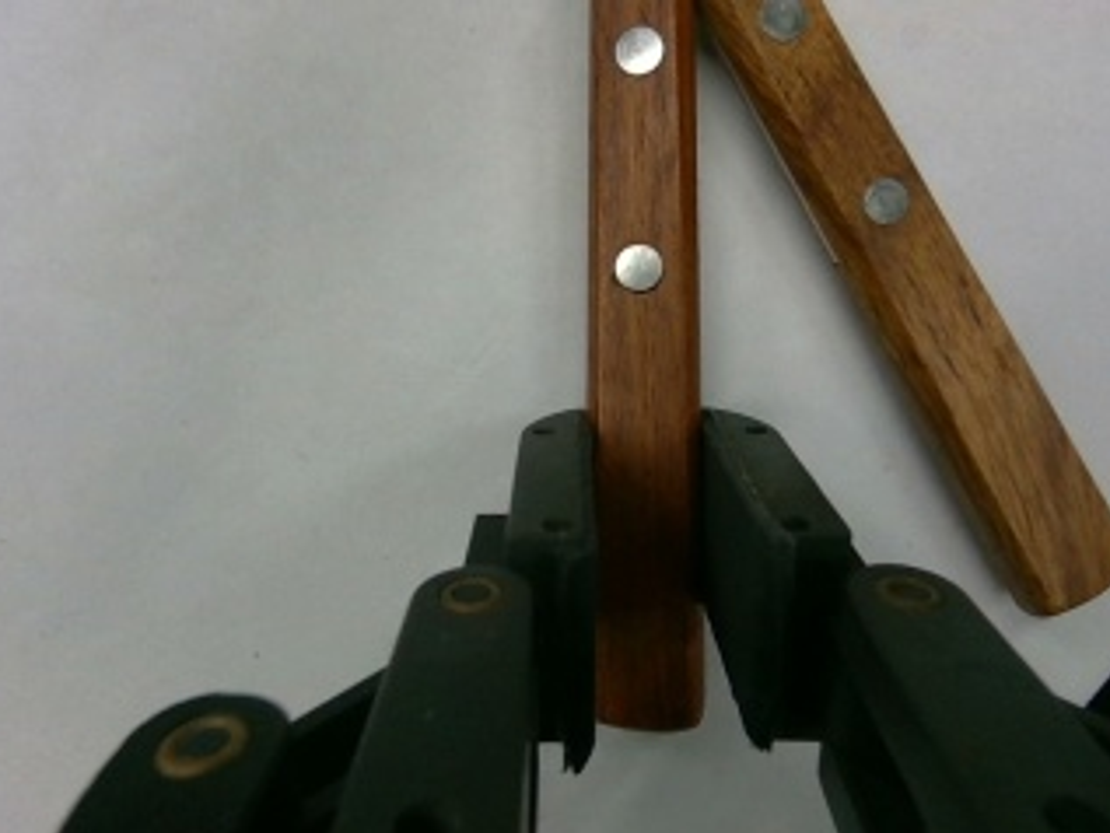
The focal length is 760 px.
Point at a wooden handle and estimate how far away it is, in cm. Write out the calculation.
Pixel: (908, 271)
Edges: (871, 314), (967, 263)
Apparent size = √((967 - 871)² + (314 - 263)²) = 109 px
Actual size ≈ 1.4 cm
Depth = focal length · actual size / apparent size = 760 · 1.4 / 109 = 9.8 cm
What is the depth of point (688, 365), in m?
0.088
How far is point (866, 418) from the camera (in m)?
0.111
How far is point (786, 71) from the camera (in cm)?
10.1
